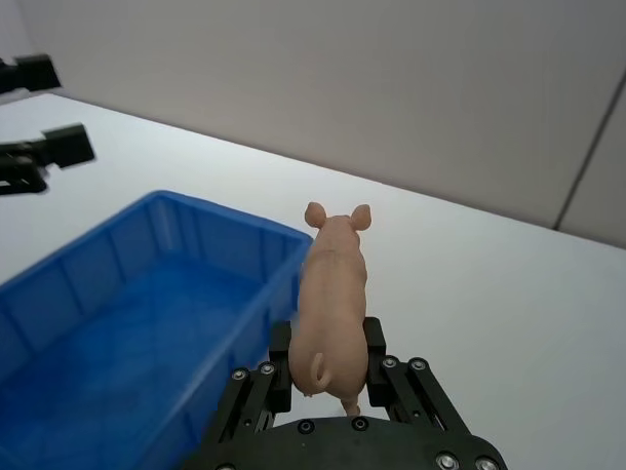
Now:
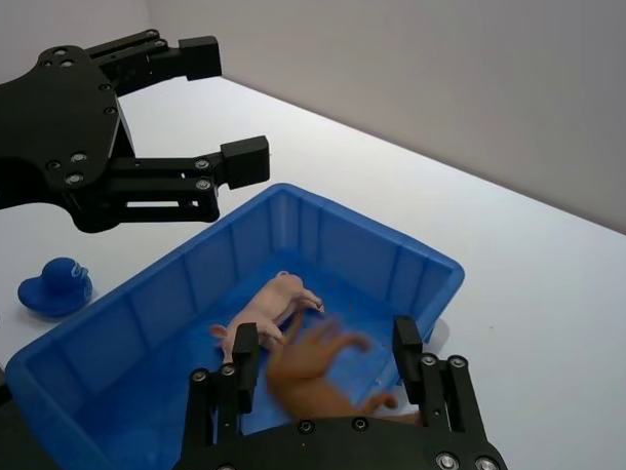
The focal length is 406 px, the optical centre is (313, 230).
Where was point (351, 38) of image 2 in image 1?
[228, 65]
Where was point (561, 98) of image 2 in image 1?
[401, 98]
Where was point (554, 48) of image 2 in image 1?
[387, 59]
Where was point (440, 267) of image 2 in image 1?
[294, 240]
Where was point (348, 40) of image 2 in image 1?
[226, 67]
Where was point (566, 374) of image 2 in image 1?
[415, 318]
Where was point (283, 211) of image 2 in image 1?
[164, 216]
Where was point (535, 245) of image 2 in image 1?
[397, 223]
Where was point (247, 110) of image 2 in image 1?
[142, 138]
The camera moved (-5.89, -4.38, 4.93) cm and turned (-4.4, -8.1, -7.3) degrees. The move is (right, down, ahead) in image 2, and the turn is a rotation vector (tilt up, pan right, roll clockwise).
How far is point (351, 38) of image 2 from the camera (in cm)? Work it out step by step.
In image 1: (228, 65)
Lens distortion: small
Corrected for the turn = (228, 65) rotated by (4.4, 8.1, 7.3) degrees = (308, 24)
Parallax in x = 308 - 351 = -43 px
Pixels from centre = 308 - 313 = -5 px
Depth = (focal length * move right - pixels from centre * move ahead) / parallax = (406 * (-5.89) - (-5) * 4.93) / (-43) = (-2391.34 - (-24.65)) / (-43) = -2366.69 / (-43) = 55.0 cm
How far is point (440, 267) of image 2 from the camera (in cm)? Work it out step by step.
In image 1: (294, 240)
Lens distortion: small
Corrected for the turn = (294, 240) rotated by (4.4, 8.1, 7.3) degrees = (352, 210)
Parallax in x = 352 - 440 = -88 px
Pixels from centre = 352 - 313 = 39 px
Depth = (focal length * move right - pixels from centre * move ahead) / parallax = (406 * (-5.89) - 39 * 4.93) / (-88) = (-2391.34 - 192.27) / (-88) = -2583.61 / (-88) = 29.4 cm
